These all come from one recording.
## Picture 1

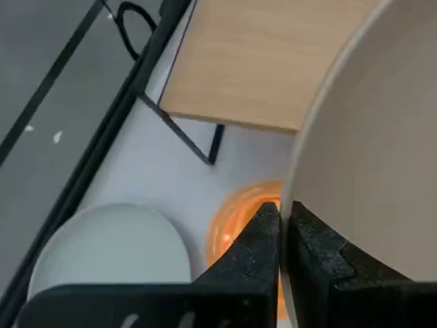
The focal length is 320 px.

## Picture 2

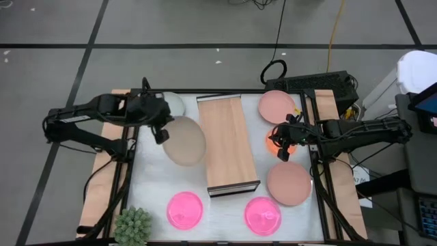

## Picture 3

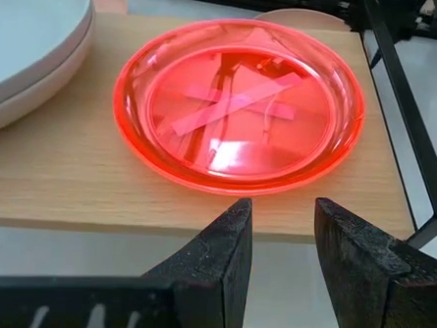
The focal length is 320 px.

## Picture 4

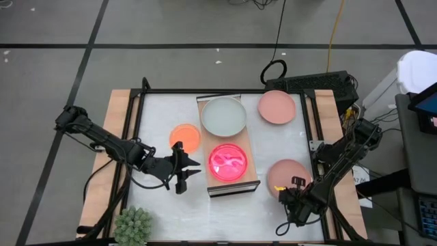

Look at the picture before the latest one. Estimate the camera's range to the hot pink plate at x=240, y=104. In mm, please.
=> Approx. 214 millimeters.
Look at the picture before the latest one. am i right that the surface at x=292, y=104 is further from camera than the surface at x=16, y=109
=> Yes.
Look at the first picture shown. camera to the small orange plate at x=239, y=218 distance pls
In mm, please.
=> Approx. 393 millimeters.
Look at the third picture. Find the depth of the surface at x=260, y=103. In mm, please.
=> Approx. 215 millimeters.
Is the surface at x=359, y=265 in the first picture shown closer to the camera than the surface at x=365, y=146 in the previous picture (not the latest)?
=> Yes.
